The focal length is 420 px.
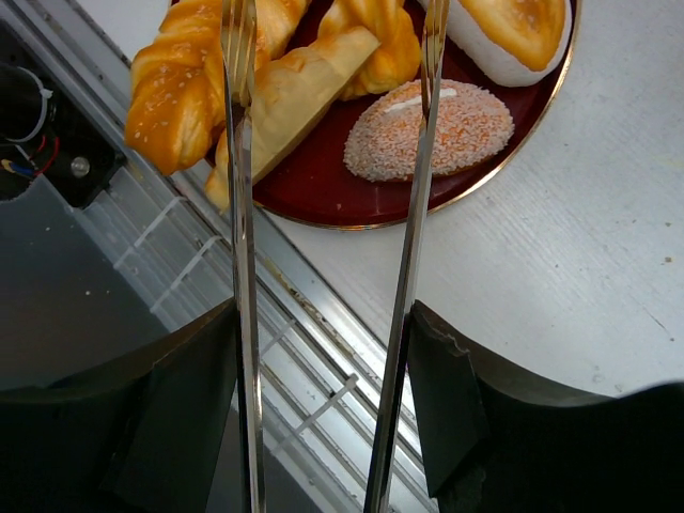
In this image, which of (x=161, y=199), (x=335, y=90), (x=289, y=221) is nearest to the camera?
(x=335, y=90)

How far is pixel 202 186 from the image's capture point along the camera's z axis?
369 mm

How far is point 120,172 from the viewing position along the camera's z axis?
0.381 m

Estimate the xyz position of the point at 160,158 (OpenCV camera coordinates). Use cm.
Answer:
(-13.0, -7.5, 29.8)

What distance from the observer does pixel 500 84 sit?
0.294 metres

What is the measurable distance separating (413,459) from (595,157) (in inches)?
10.45

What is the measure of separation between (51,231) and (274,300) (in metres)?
0.229

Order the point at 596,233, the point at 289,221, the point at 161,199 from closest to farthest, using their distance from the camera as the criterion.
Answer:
the point at 596,233
the point at 289,221
the point at 161,199

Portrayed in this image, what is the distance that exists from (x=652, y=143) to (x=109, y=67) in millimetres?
449

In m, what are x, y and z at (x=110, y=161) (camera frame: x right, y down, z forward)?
(-0.207, -0.090, 0.371)

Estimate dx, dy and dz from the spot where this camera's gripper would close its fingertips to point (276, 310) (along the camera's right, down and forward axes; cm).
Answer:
(-5.0, 2.4, 20.7)

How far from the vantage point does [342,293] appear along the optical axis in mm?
336

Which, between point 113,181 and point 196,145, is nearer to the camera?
point 196,145

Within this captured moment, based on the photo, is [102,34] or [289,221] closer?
[289,221]

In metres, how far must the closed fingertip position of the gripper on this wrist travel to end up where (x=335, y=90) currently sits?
0.173

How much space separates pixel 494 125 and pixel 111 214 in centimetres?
33.3

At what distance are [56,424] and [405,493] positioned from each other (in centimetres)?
34.0

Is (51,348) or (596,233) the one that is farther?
(51,348)

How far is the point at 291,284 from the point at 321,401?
10.0 centimetres

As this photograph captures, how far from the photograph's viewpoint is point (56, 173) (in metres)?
0.382

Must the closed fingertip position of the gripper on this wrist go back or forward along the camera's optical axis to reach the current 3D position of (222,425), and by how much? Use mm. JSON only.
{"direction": "back", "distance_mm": 23}

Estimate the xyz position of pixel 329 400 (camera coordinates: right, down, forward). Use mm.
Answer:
(-11, 114, 347)

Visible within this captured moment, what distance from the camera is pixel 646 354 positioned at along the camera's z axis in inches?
11.45

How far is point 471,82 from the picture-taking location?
0.300 m

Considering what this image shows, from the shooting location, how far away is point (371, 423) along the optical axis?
340mm

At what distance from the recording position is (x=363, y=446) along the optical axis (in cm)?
34.2

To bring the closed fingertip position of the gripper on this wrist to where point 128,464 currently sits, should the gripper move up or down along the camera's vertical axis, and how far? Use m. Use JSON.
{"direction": "down", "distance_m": 0.018}
